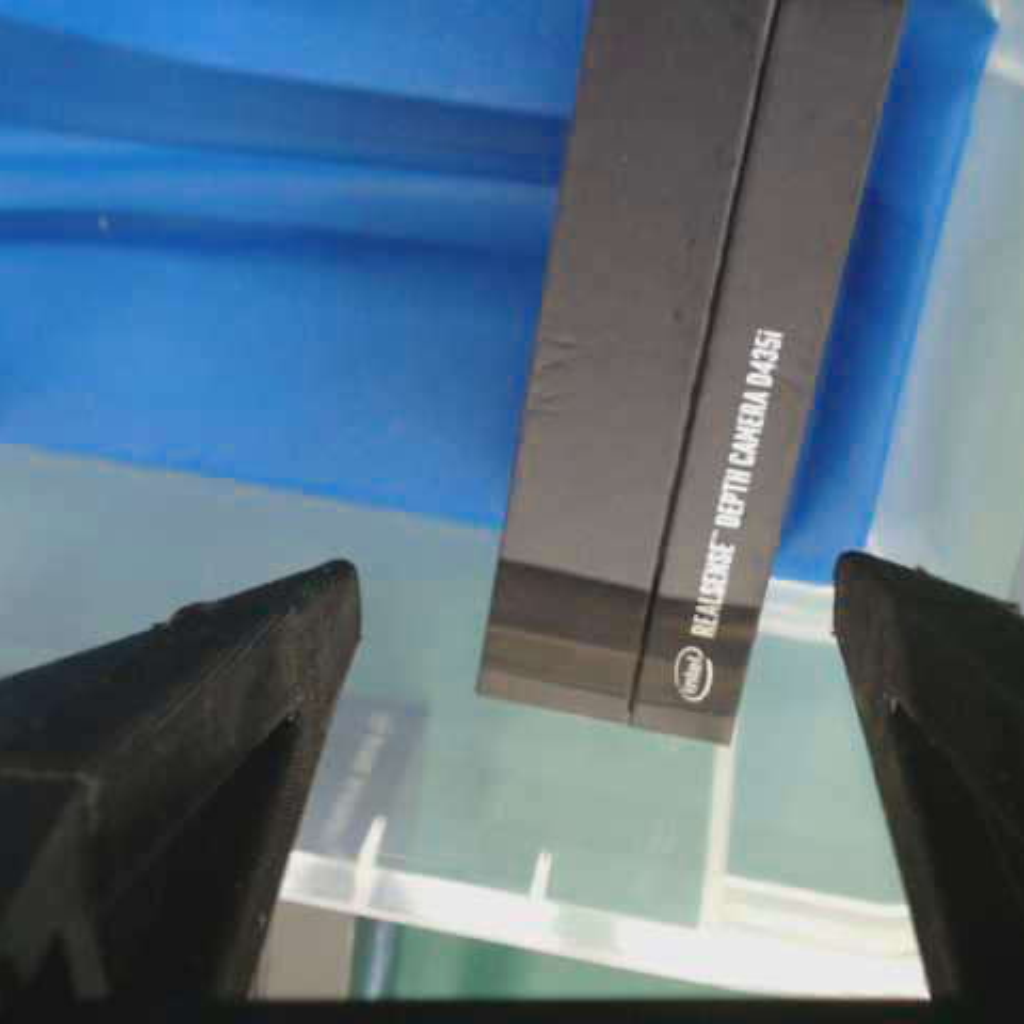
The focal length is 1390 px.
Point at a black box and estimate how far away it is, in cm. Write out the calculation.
Location: (830, 62)
Edges: (707, 350), (818, 373)
Span in the image = sqrt((818 - 707)^2 + (373 - 350)^2) = 113 px
Actual span: about 2.0 cm
Depth = focal length * actual span / span in the image = 1390 * 2.0 / 113 = 24.6 cm
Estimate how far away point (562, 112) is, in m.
0.332
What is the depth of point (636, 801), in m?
0.274
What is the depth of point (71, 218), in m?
0.346
